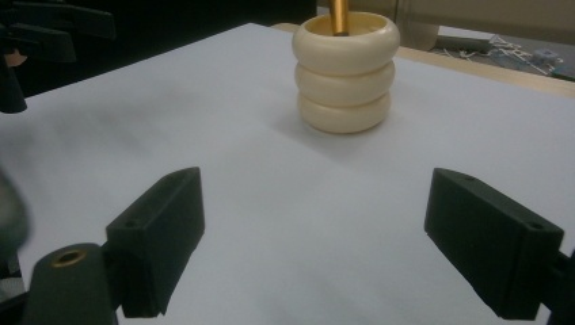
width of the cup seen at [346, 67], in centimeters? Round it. Around 9 centimeters, I'd say.
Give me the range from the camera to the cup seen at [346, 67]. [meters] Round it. 0.26 meters.
